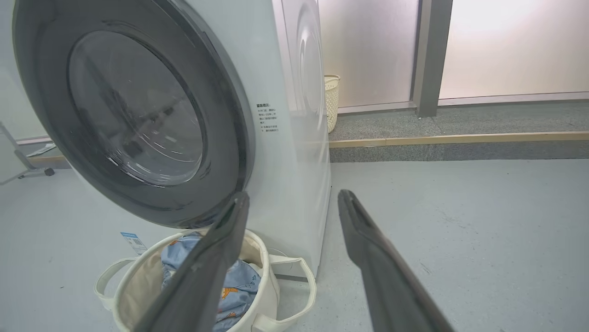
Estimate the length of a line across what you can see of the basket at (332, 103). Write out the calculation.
Real size ≈ 26.0 cm
Edge pixels: (332, 75), (332, 131)
Size in the image = 131 - 75 = 56 px
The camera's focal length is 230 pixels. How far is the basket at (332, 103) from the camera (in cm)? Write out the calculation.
Distance from the camera = focal length × real size / size in the image = 230 × 26.0 / 56 = 106.8 cm
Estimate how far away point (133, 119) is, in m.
0.491
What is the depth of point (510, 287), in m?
0.496
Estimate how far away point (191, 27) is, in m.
0.287
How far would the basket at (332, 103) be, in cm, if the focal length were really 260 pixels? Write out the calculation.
Distance from the camera = focal length × real size / size in the image = 260 × 26.0 / 56 = 120.7 cm
